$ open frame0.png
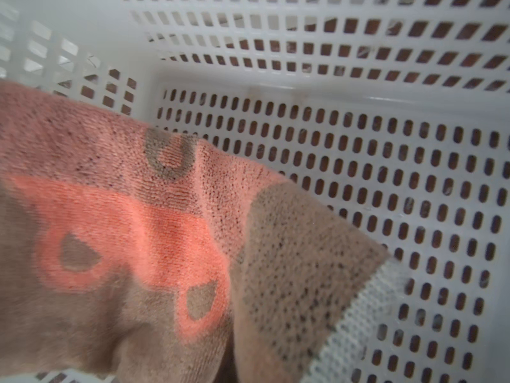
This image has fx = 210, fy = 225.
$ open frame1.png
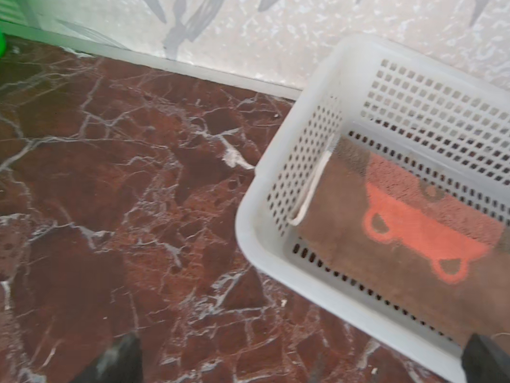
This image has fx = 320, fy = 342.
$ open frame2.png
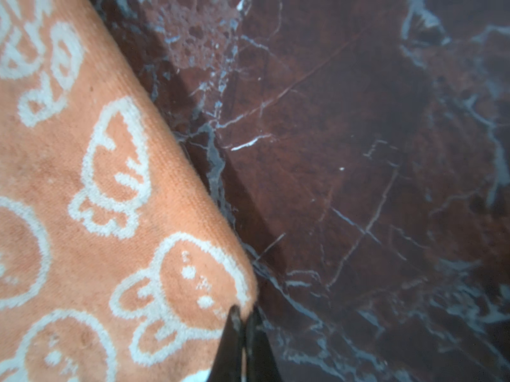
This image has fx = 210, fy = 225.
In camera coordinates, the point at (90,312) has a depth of 98mm.
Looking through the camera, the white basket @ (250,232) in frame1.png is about 251mm away.
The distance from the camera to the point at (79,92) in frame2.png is 89mm.
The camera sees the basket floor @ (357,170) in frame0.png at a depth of 149mm.
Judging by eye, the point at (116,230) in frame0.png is 106mm from the camera.
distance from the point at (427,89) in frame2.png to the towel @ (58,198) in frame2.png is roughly 181mm
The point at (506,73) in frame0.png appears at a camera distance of 111mm.
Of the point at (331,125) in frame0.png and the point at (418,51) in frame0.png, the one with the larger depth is the point at (331,125) in frame0.png.
